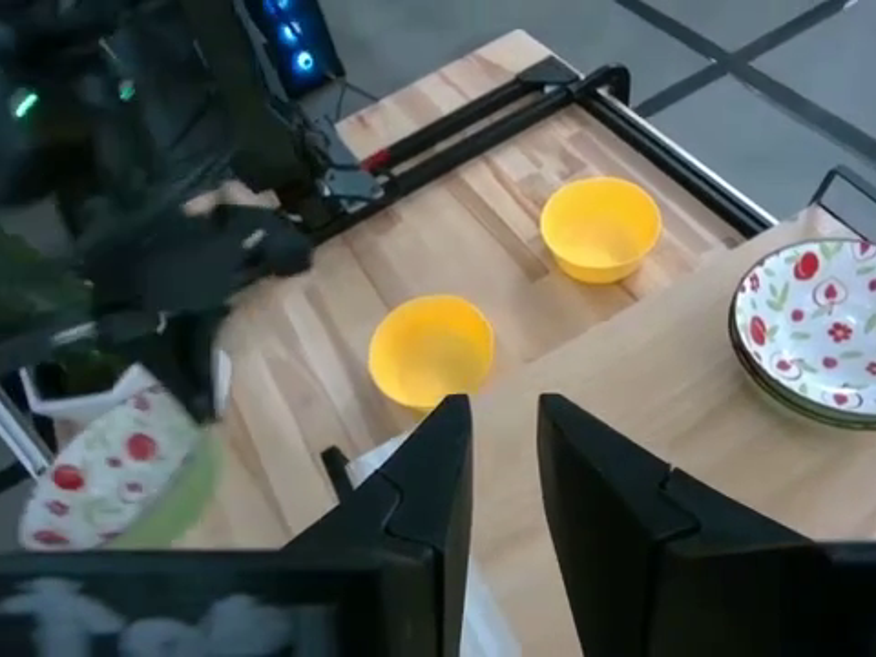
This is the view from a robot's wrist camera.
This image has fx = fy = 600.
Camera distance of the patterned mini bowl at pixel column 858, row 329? roughly 35.1 cm
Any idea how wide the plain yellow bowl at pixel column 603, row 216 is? roughly 11.8 cm
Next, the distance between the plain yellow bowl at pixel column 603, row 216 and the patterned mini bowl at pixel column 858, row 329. roughly 32.4 cm
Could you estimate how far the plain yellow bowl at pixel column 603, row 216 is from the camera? roughly 64.0 cm
